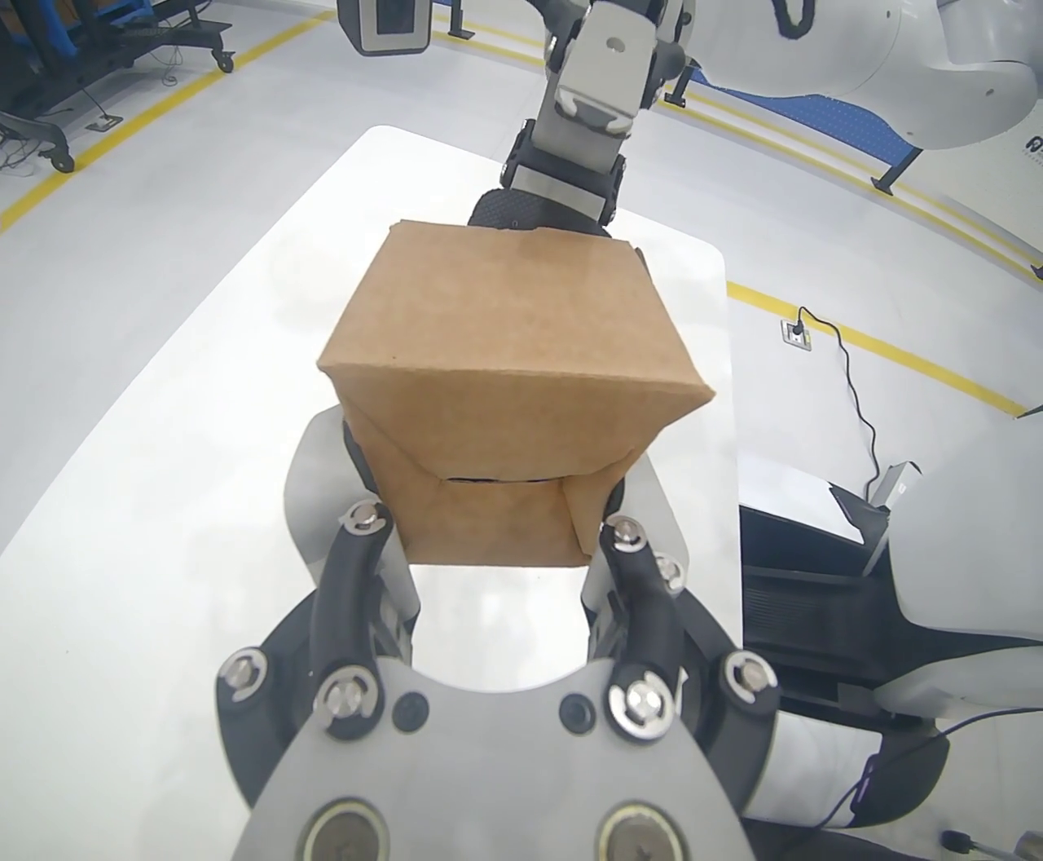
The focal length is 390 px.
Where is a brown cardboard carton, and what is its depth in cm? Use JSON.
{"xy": [501, 372], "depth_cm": 7.4}
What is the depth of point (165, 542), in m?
0.28
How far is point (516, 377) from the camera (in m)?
0.07
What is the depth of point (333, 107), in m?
1.71
